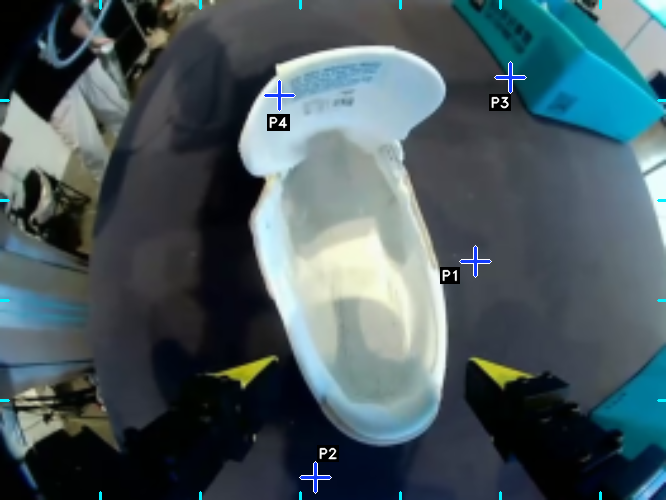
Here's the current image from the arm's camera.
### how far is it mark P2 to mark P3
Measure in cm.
Around 55.9 centimeters

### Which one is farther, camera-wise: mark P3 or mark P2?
Mark P3

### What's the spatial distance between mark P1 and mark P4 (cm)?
Around 21.0 centimeters

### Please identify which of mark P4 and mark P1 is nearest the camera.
Mark P4

